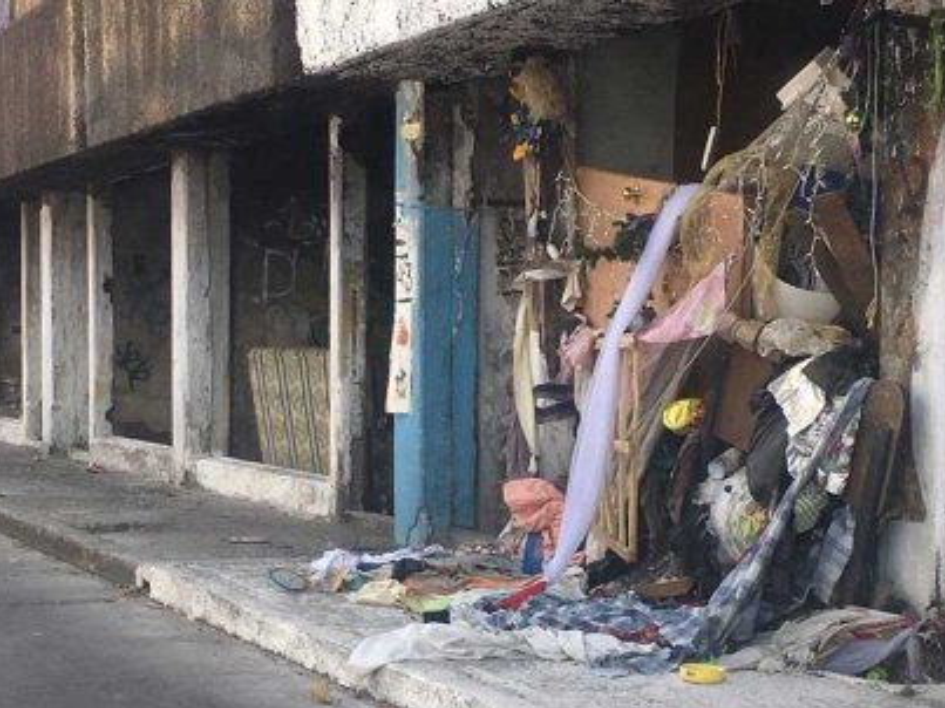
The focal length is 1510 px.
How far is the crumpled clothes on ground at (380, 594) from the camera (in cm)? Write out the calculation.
Edges: (348, 595), (405, 595)
Physical size ~ 30.0 cm
Size in the image = 405 - 348 = 57 px
Depth = focal length * physical size / size in the image = 1510 * 30.0 / 57 = 794.7 cm
